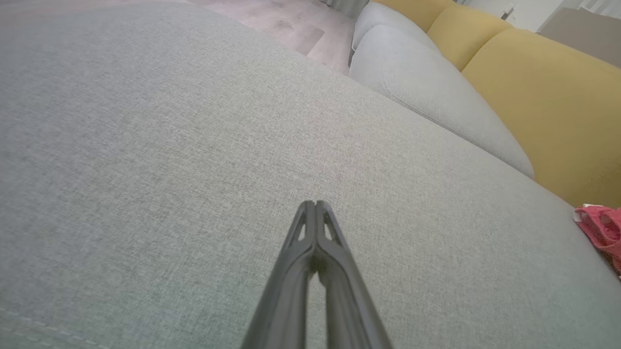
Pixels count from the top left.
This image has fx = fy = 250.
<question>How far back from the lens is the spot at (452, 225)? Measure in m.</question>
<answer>0.240 meters.</answer>
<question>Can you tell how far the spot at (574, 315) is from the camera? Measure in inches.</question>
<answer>Roughly 9.0 inches from the viewpoint.</answer>
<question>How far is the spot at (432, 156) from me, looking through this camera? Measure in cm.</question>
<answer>Looks like 32.0 centimeters.</answer>
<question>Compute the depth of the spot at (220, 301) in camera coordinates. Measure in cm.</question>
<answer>The depth is 13.4 centimeters.</answer>
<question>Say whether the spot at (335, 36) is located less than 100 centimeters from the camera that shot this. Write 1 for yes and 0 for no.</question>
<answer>0</answer>
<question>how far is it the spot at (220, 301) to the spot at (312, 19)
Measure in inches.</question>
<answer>Straight line: 104.4 inches.</answer>
